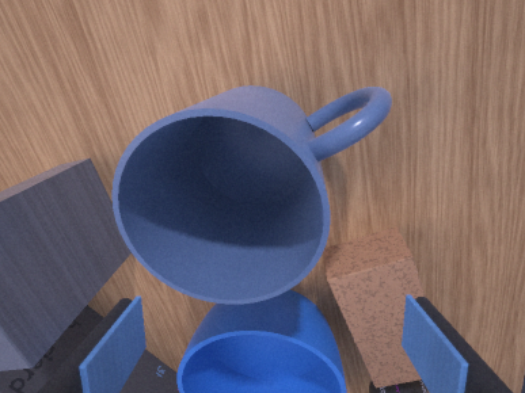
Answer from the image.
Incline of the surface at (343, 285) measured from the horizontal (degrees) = 1
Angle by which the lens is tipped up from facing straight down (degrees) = 26
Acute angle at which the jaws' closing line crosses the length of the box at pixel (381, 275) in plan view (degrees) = 67
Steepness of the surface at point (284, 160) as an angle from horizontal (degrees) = 0
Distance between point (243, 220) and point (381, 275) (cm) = 10
